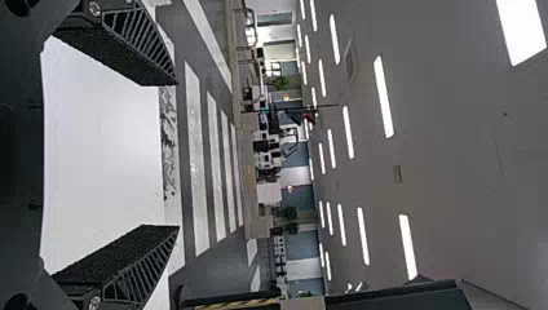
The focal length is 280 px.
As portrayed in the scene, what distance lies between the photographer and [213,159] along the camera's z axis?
4.210m

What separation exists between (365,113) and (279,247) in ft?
29.603

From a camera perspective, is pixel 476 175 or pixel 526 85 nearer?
pixel 526 85

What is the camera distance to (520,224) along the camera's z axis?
2027mm

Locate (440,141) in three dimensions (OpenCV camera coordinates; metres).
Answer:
(1.709, -0.131, 2.951)

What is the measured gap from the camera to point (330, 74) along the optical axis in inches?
311.22

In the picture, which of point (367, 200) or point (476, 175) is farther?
point (367, 200)

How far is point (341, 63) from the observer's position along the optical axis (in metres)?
6.631

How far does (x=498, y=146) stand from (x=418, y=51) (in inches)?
61.19

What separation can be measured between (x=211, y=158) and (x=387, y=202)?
291.3cm

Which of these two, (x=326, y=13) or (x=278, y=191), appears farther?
(x=278, y=191)

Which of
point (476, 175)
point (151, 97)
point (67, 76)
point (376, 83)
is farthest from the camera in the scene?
point (376, 83)

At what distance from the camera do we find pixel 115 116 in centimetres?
46.9

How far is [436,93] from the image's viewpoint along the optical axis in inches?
114.99

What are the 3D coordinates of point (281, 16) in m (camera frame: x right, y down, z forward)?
(0.104, -5.385, 10.919)

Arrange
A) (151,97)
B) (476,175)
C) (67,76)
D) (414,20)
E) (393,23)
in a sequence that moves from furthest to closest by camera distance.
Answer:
(393,23), (414,20), (476,175), (151,97), (67,76)

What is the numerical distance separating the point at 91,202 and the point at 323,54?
344.40 inches

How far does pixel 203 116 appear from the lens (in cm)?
385.4

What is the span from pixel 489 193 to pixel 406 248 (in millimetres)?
1981

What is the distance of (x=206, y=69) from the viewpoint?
4323mm

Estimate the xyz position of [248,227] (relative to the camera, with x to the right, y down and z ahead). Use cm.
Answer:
(-68.7, 172.4, 651.2)

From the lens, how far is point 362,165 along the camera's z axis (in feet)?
19.100

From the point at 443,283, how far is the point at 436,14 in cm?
256.9
